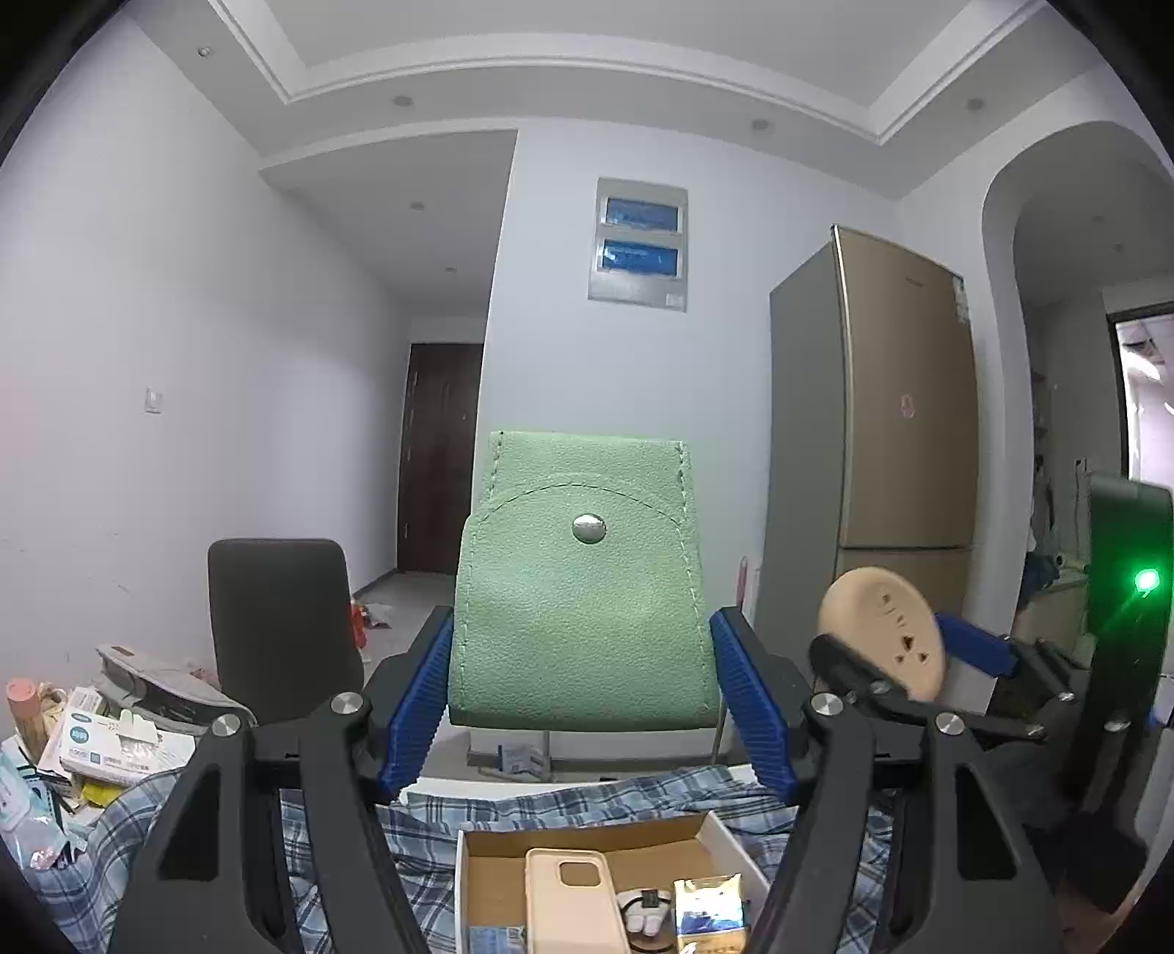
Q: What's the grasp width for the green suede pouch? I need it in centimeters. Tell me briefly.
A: Close to 6.9 cm.
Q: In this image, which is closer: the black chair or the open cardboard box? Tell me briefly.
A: The open cardboard box is closest.
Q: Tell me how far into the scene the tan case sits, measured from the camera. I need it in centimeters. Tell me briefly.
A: Depth: 16.3 cm.
